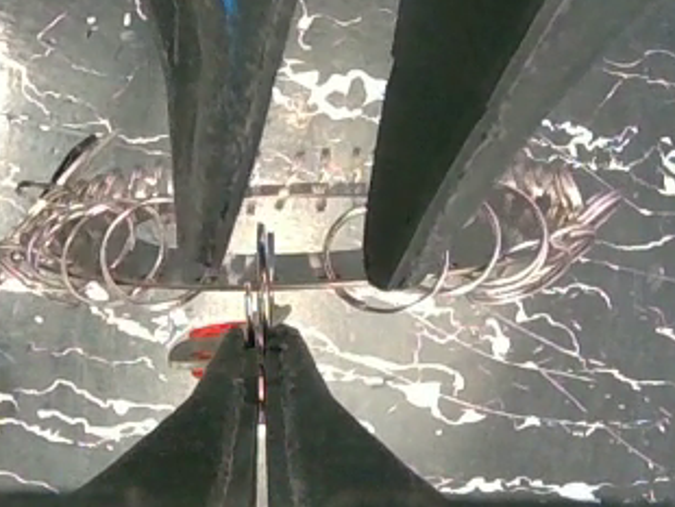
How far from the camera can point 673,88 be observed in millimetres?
464

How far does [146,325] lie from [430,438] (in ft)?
0.529

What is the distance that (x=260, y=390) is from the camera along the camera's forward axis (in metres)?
0.113

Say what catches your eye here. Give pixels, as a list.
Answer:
- red-headed key (207,347)

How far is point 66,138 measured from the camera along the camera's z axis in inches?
15.85

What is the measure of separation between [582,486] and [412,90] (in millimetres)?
400

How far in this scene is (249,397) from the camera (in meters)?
0.108

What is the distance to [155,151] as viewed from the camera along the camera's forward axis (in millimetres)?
412

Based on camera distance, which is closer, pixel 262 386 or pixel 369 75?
pixel 262 386

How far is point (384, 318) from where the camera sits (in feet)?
1.466

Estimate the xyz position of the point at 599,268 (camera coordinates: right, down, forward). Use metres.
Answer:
(0.140, 0.008, 0.468)

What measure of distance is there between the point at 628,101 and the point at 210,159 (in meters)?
0.392

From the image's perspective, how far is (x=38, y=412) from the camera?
16.38 inches

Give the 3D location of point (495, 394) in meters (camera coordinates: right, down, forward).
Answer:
(0.083, 0.075, 0.465)

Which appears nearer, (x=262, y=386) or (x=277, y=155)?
(x=262, y=386)

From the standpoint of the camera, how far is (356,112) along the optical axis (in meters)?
0.430

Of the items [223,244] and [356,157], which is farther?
[356,157]

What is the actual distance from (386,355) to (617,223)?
0.469ft
